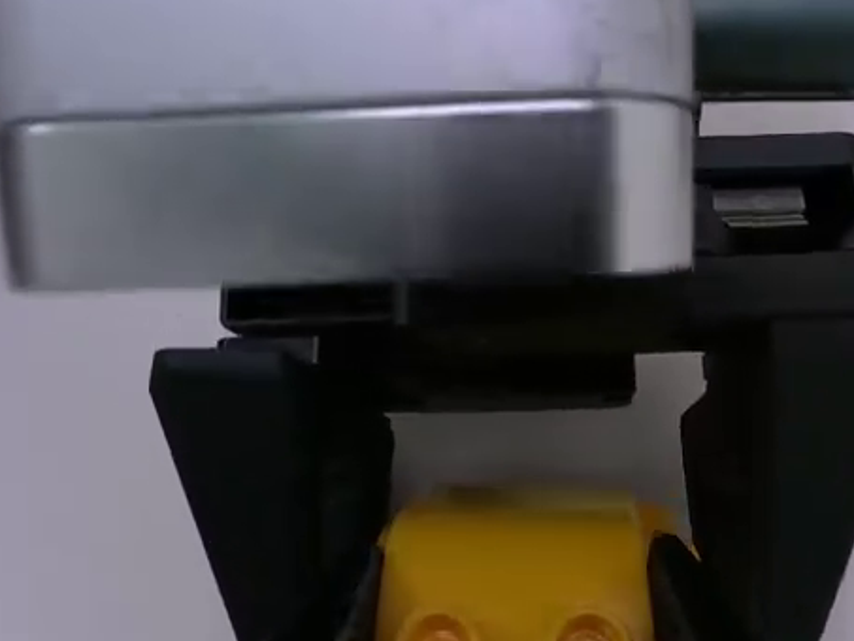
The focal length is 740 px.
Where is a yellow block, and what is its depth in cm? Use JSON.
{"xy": [479, 589], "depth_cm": 7.7}
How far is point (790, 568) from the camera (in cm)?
10.1
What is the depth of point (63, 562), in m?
0.154
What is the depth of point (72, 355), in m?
0.189
